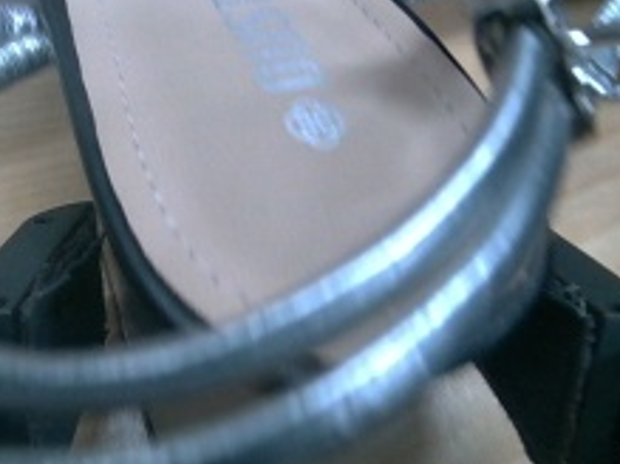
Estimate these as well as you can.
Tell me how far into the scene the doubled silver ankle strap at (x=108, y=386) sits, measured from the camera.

Somewhere near 5.5 centimetres.

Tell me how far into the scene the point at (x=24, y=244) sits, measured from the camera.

Somewhere near 8.4 centimetres.

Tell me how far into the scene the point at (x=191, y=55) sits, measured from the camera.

Somewhere near 8.4 centimetres.

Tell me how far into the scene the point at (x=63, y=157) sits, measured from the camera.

Somewhere near 12.7 centimetres.

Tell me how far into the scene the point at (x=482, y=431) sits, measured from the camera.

Somewhere near 11.5 centimetres.

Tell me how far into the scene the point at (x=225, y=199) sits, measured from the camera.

Somewhere near 7.2 centimetres.

